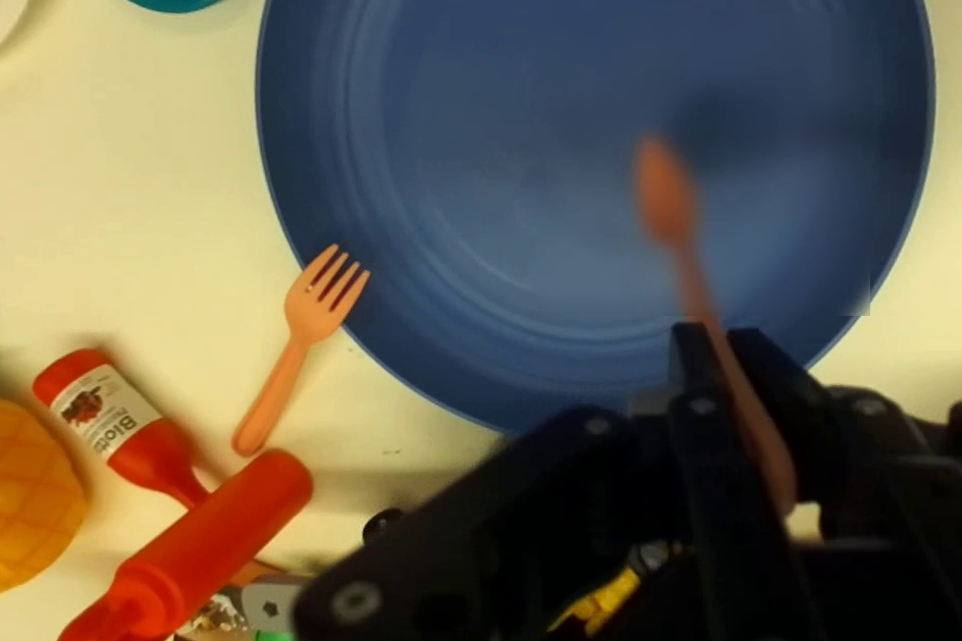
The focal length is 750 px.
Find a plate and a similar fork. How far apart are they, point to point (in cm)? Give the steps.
Plate: at (539, 115), depth ≈ 30.2 cm
Similar fork: at (309, 321), depth ≈ 31.1 cm
Gap across the image ≈ 12.7 cm
Depth gap = 31.1 − 30.2 = 0.9 cm
Total distance = √(gap across the image² + depth gap²) = √(12.7² + 0.9²) = 12.7 cm
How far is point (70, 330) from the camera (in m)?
0.389
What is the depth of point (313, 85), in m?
0.302
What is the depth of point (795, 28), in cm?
26.8
